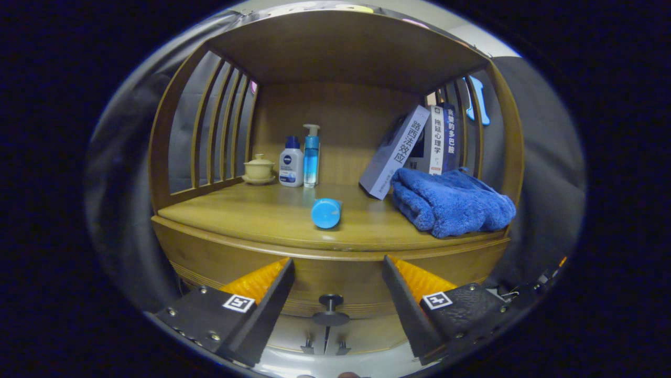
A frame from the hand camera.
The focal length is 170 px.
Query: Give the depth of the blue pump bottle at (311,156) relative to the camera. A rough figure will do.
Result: 0.41 meters.
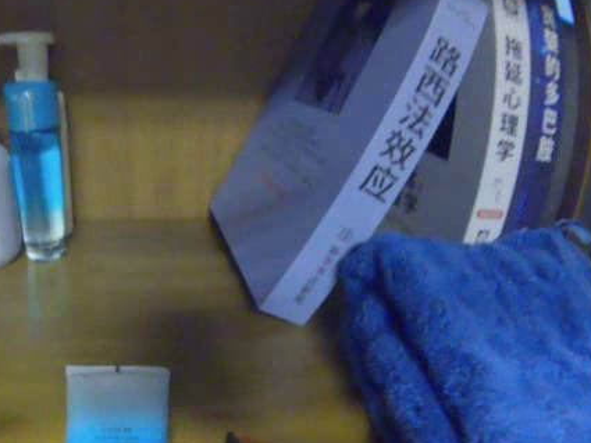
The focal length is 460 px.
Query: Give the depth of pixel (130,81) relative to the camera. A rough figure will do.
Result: 0.33 meters.
